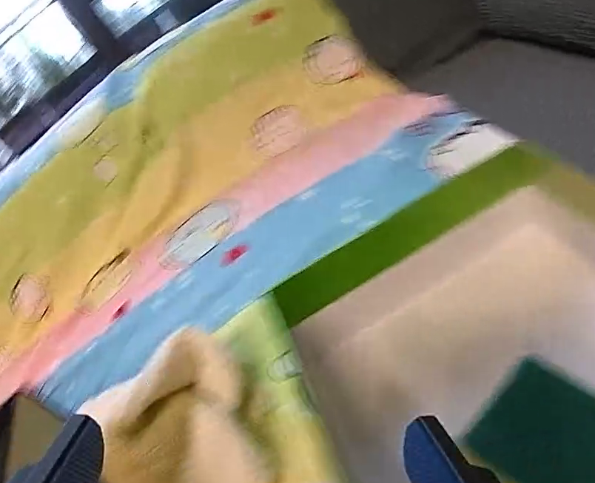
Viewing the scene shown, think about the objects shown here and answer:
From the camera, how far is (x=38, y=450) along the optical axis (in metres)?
0.273

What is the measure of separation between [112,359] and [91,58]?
107.7 cm

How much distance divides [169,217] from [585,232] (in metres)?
0.491

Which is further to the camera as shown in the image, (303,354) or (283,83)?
(283,83)

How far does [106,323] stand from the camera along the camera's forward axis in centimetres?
49.1

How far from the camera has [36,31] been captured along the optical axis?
1.065 metres

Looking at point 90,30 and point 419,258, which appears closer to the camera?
point 419,258

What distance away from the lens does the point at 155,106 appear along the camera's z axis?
58.6cm

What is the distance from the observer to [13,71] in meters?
1.087

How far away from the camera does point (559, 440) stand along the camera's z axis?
0.556 ft

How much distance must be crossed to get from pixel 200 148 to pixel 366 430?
44.9 cm

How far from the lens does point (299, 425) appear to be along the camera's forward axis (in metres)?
0.275

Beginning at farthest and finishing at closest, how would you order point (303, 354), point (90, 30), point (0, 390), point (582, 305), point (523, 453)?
point (90, 30) > point (0, 390) > point (303, 354) > point (582, 305) > point (523, 453)

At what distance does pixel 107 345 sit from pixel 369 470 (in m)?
0.340

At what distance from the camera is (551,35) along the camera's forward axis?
49.8cm

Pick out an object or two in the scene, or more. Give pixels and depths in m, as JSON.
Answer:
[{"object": "green-rimmed bin", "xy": [411, 240], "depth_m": 0.285}, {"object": "plush toy", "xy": [192, 447], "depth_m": 0.250}]

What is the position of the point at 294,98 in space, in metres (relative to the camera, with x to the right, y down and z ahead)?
(-0.001, -0.195, 0.599)

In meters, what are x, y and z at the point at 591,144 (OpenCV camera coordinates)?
(0.278, -0.100, 0.358)
